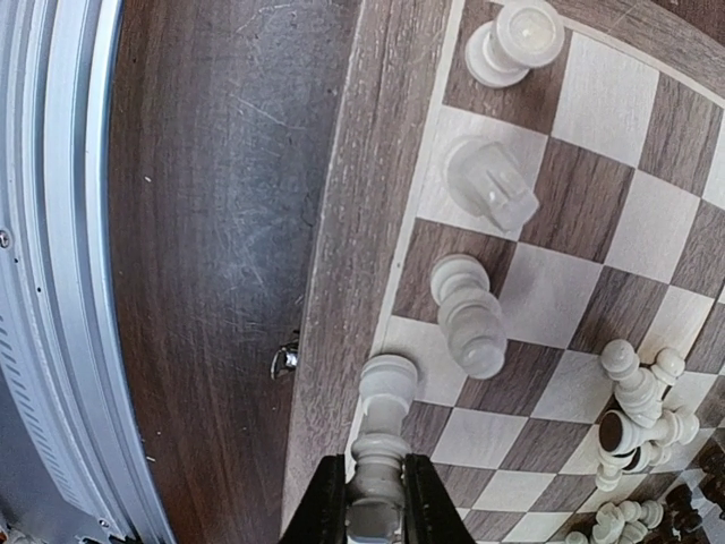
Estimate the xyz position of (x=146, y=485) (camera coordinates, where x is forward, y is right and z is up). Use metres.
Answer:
(0.207, -0.154, -0.150)

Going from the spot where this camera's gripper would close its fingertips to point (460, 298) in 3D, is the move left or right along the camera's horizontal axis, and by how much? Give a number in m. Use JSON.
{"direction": "right", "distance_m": 0.018}

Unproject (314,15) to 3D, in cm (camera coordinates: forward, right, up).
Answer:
(10.3, -1.7, 8.1)

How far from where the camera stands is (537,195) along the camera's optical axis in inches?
3.78

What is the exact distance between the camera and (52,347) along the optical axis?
16.6 cm

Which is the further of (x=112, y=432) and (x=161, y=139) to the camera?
(x=112, y=432)

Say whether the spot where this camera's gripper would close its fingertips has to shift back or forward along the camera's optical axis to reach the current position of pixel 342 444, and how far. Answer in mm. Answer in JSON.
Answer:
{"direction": "forward", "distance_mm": 44}

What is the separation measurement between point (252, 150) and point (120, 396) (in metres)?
0.155

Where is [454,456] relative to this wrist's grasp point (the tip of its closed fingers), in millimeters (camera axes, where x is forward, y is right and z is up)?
(42, 32, -18)

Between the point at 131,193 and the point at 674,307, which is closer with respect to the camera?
the point at 674,307

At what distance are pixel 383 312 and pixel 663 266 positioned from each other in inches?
3.65

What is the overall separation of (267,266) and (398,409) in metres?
0.070

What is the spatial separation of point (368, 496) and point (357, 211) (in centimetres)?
7.1

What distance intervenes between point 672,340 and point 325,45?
15.7 centimetres

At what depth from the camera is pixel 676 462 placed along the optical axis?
13.3 centimetres

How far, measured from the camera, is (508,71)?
0.075m

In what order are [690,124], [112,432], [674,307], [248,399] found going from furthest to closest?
[112,432], [248,399], [674,307], [690,124]

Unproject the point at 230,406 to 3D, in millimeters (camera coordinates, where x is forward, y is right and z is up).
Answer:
(166, -65, -65)

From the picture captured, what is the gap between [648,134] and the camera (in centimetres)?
8.5

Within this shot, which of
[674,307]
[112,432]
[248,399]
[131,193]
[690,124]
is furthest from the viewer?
[112,432]

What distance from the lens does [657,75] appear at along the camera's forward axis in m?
0.078

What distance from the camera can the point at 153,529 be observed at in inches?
9.32

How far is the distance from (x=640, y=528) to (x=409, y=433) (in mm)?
147

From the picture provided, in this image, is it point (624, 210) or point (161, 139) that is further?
point (161, 139)

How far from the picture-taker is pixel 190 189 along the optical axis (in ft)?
0.420

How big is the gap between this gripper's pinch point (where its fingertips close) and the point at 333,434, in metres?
0.045

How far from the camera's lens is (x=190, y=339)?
0.153 m
